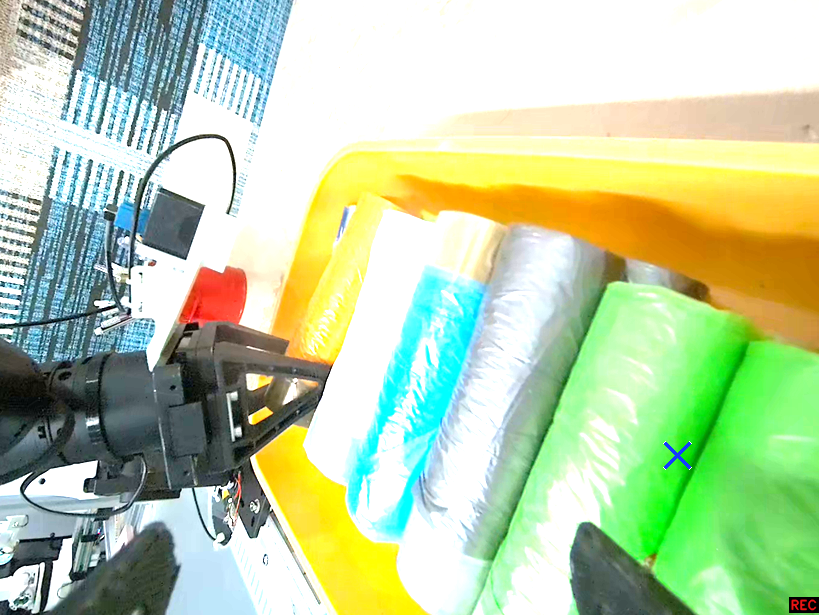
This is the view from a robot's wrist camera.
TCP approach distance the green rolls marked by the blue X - 0.027 m.
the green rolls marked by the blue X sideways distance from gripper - Right 0.090 m.
